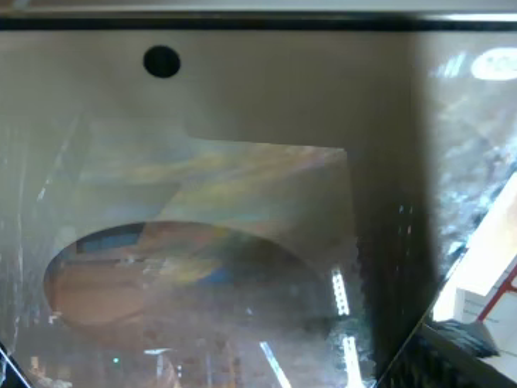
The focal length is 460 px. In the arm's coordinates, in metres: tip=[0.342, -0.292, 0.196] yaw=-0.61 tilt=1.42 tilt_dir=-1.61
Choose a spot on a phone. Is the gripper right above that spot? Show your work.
Phone: at (190, 162)
Spot straight below the gripper: (187, 338)
Error right in the picture ≈ 0.031 m
Error up in the picture ≈ 0.036 m
Picture right, in the arm's axes = (cos(yaw), sin(yaw)) = (cos(-0.61), sin(-0.61)) = (0.820, -0.573)
Picture up, in the arm's axes = (-sin(yaw), cos(yaw)) = (0.573, 0.820)
Move = error right * picture right + error up * picture up = 0.031 * (0.820, -0.573) + 0.036 * (0.573, 0.820) = (0.046, 0.012) m
Target = tip + move = (0.342, -0.292) + (0.046, 0.012) = (0.388, -0.280) m
Distance to move = sqrt(0.046^2 + 0.012^2) = 0.048 m
Lined up (within 0.02 m)? 0.048 >= 0.02, so no
